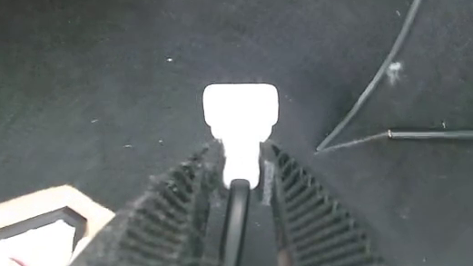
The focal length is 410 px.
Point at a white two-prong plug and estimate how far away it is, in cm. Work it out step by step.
Pixel: (241, 120)
Edges: (240, 83), (240, 178)
Apparent size = 178 − 83 = 95 px
Physical size ≈ 3.0 cm
Depth = focal length × physical size / apparent size = 410 × 3.0 / 95 = 12.9 cm
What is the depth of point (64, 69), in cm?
19.4
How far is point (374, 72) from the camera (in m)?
0.22
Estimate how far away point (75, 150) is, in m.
0.20
